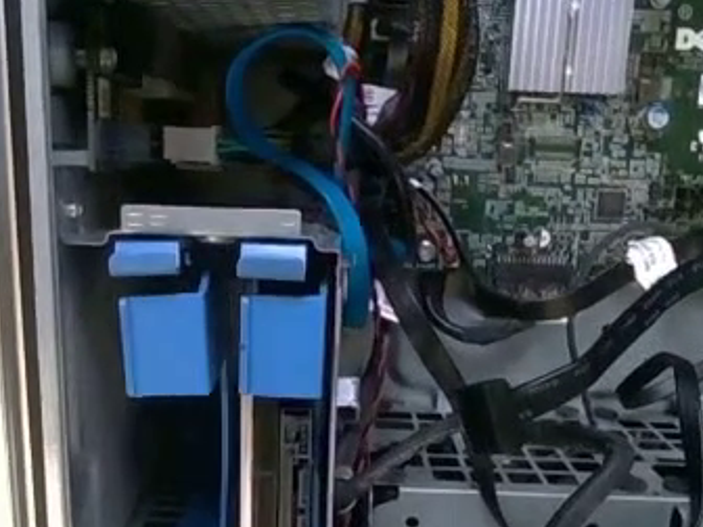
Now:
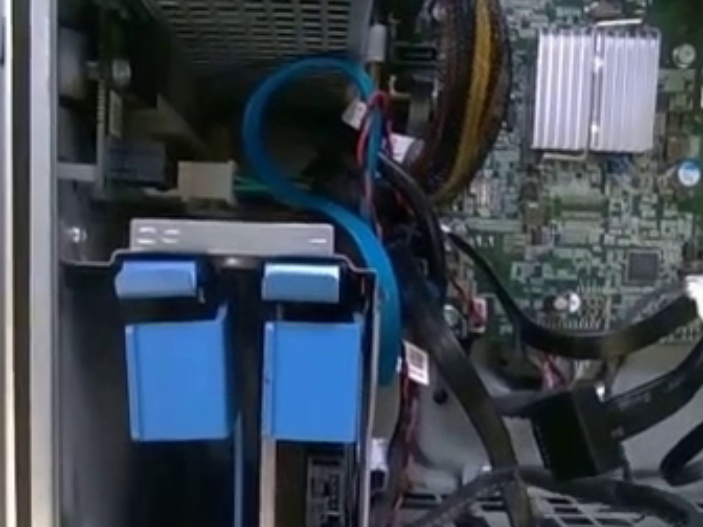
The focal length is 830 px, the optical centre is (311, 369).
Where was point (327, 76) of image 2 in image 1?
[303, 44]
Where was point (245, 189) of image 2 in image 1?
[228, 150]
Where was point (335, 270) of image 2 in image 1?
[302, 251]
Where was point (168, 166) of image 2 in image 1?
[154, 144]
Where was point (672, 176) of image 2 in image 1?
[643, 118]
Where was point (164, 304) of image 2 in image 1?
[152, 280]
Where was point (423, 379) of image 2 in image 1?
[396, 318]
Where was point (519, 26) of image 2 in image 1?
out of view
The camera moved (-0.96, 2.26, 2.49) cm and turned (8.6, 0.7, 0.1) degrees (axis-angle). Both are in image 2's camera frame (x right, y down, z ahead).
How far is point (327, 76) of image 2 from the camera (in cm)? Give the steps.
Same point in image 1: (303, 44)
Lens distortion: small
Corrected for the turn = (303, 44) rotated by (-8.6, -0.7, -0.1) degrees = (293, 181)
Disparity in y = 181 − 76 = 105 px
Pixels from centre = 181 − 369 = -188 px
Depth = (focal length × move down − pixels from centre × move ahead) / disparity = (830 × 2.26 − (-188) × 2.49) / 105 = (1875.8 − (-468.12)) / 105 = 2343.92 / 105 = 22.3 cm
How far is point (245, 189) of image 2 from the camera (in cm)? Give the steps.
Same point in image 1: (228, 150)
Lens distortion: small
Corrected for the turn = (228, 150) rotated by (-8.6, -0.7, -0.1) degrees = (220, 279)
Disparity in y = 279 − 189 = 90 px
Pixels from centre = 279 − 369 = -90 px
Depth = (focal length × move down − pixels from centre × move ahead) / disparity = (830 × 2.26 − (-90) × 2.49) / 90 = (1875.8 − (-224.1)) / 90 = 2099.9 / 90 = 23.3 cm
